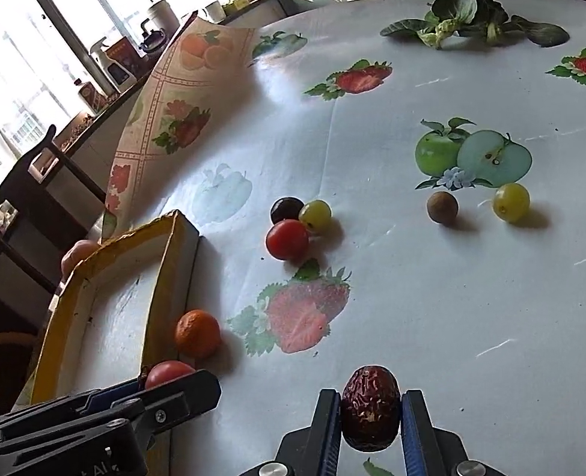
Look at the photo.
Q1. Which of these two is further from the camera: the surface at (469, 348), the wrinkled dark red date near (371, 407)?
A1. That's the surface at (469, 348).

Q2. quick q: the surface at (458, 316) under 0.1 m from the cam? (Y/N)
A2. N

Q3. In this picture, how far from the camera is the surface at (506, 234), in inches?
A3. Estimated at 8.0 in.

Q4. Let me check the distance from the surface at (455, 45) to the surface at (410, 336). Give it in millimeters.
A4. They're about 345 mm apart.

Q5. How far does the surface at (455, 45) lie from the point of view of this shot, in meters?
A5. The camera is 0.356 m from the surface at (455, 45).

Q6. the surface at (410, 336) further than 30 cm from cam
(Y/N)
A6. N

